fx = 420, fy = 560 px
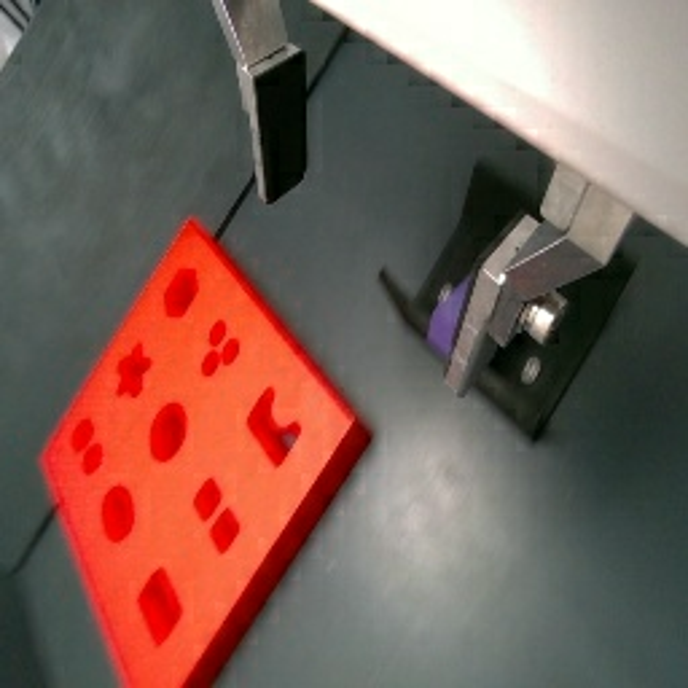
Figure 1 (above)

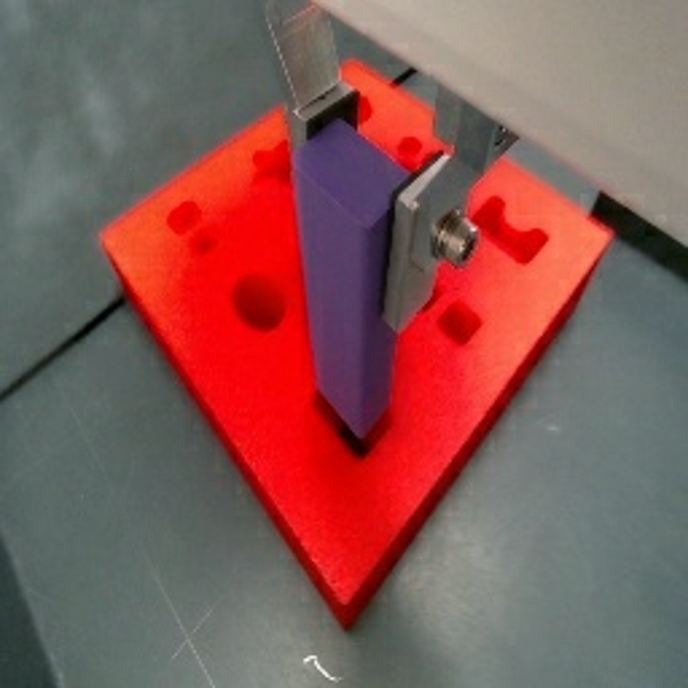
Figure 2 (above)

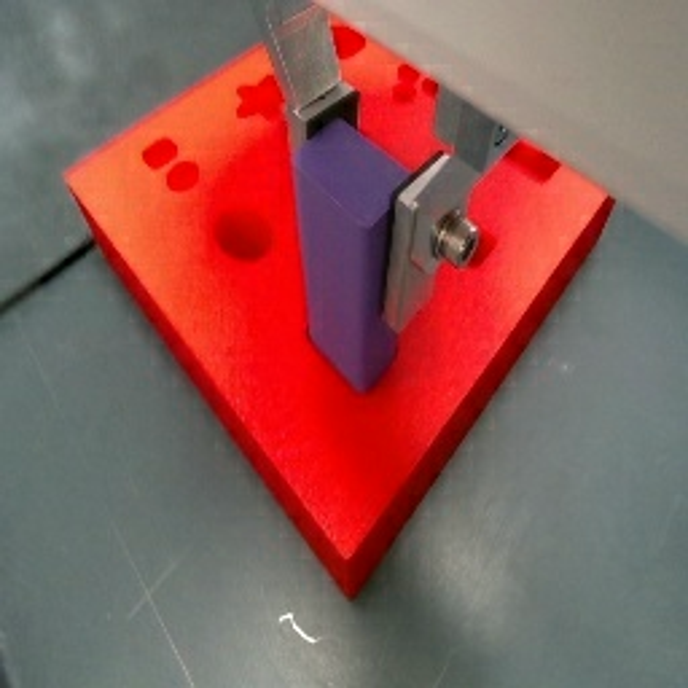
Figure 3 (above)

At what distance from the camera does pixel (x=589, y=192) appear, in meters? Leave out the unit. 0.212
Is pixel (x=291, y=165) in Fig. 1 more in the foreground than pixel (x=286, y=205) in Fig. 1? Yep
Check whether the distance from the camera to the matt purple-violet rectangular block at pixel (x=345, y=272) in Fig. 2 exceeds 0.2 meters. Nope
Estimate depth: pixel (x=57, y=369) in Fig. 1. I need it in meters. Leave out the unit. 0.425
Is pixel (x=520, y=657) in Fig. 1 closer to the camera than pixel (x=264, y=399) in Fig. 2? Nope
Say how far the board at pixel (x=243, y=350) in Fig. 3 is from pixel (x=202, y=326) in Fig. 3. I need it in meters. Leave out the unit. 0.022
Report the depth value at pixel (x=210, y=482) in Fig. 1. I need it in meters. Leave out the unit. 0.332
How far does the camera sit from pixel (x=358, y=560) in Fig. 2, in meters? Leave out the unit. 0.176
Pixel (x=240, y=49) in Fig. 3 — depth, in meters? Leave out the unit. 0.324
